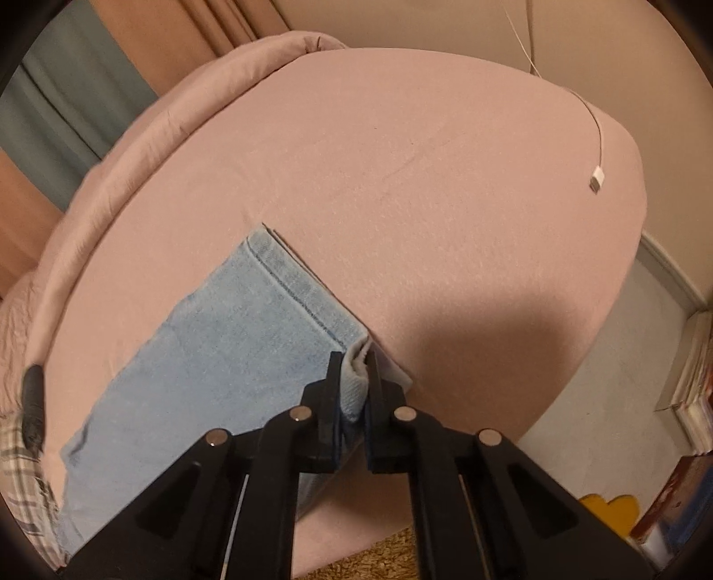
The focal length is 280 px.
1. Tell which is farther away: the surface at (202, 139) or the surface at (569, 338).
surface at (202, 139)
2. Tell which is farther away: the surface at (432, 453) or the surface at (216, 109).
surface at (216, 109)
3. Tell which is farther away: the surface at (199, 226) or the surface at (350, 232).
surface at (199, 226)
